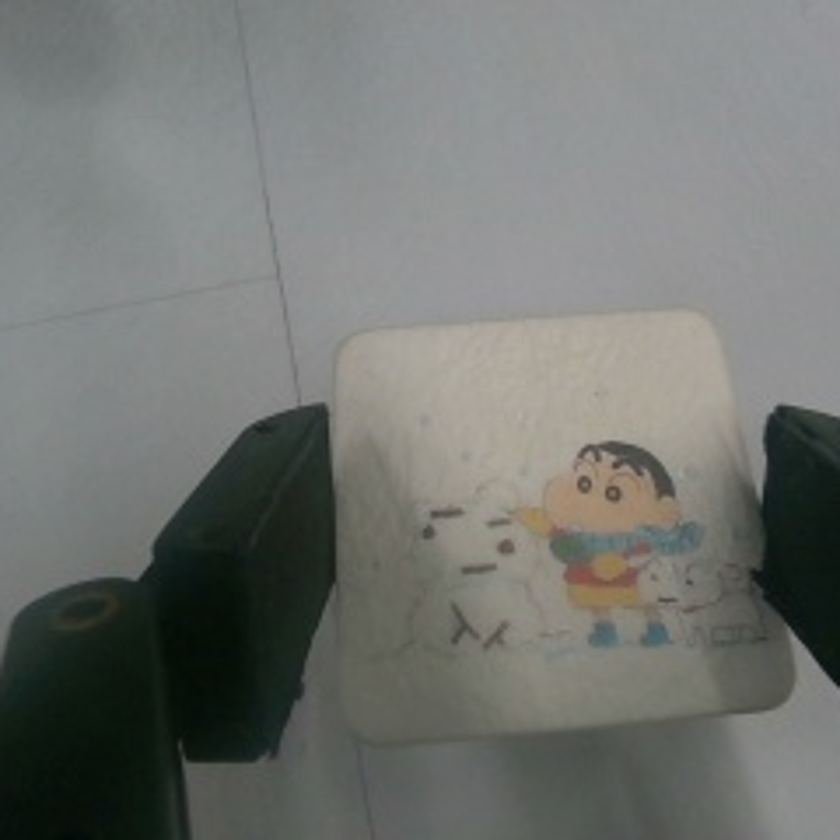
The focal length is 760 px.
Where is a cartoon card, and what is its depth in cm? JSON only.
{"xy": [551, 607], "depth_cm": 8.2}
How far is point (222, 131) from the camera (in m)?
0.18
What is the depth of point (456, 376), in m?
0.09
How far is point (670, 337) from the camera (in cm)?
9.6
